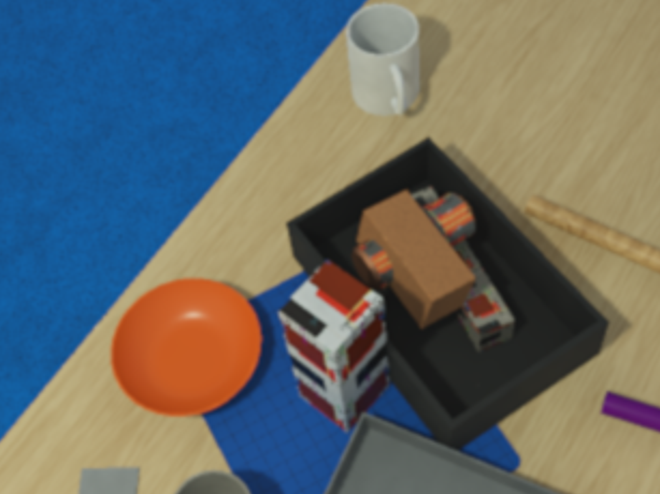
Operator: Checking: how far is the box at 336,344 from my camera right now? Report lengths in centimeters.
Robot: Its depth is about 93.2 centimeters.
Operator: Checking: how far is the mug at 383,71 from my camera right now? Report lengths in centimeters.
Robot: Its depth is about 124.8 centimeters.
Operator: Checking: how far is the spot at pixel 82,140 from my camera right now? Report lengths in centimeters.
Robot: Its depth is about 236.3 centimeters.
Operator: Checking: how far is the spot at pixel 209,477 from my camera right now? Report lengths in centimeters.
Robot: Its depth is about 101.2 centimeters.
Operator: Checking: how far is the spot at pixel 385,424 from my camera right now? Report lengths in centimeters.
Robot: Its depth is about 106.5 centimeters.
Operator: Checking: how far is the spot at pixel 297,372 from my camera right now? Report lengths in centimeters.
Robot: Its depth is about 106.3 centimeters.
Operator: Given 55 centimeters, is the spot at pixel 321,84 nearer the camera than that? (Y/N)
Robot: N.
Operator: how far between the mug at 383,71 and the spot at pixel 209,477
Report lengths in centimeters.
Robot: Somewhere around 53.3 centimeters.
